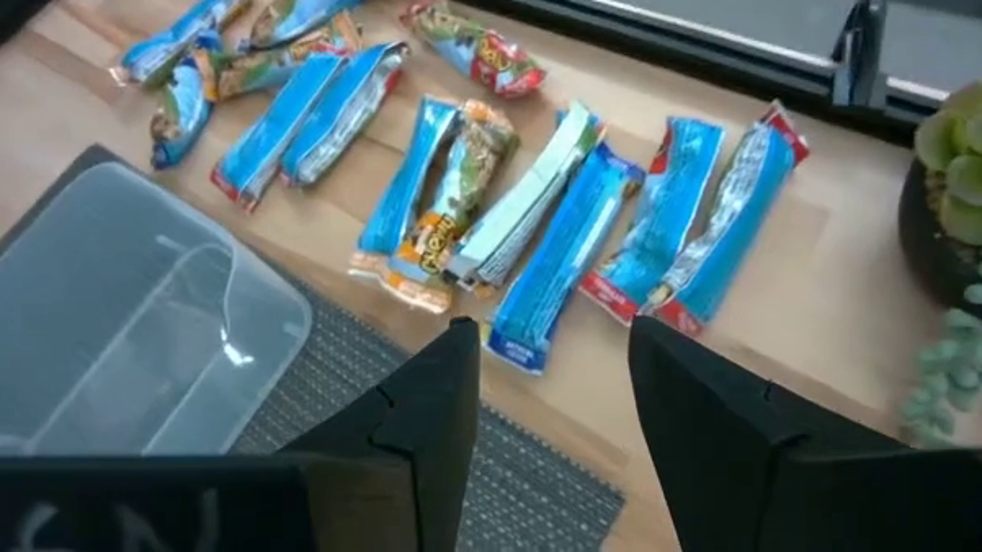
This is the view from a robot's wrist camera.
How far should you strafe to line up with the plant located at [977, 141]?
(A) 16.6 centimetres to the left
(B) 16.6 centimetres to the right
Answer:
B
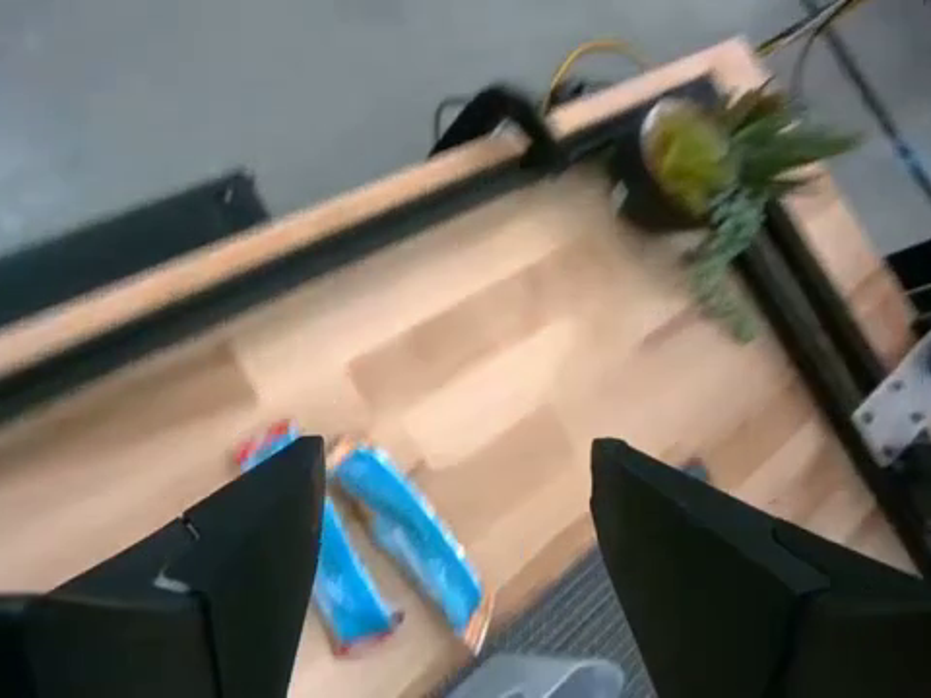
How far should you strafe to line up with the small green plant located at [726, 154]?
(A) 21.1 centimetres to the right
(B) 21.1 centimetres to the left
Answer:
A
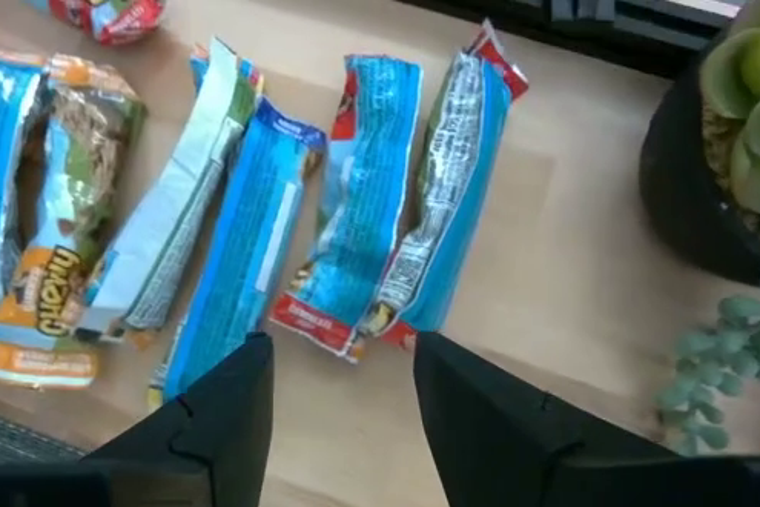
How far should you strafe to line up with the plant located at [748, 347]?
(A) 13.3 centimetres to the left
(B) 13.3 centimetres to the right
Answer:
B
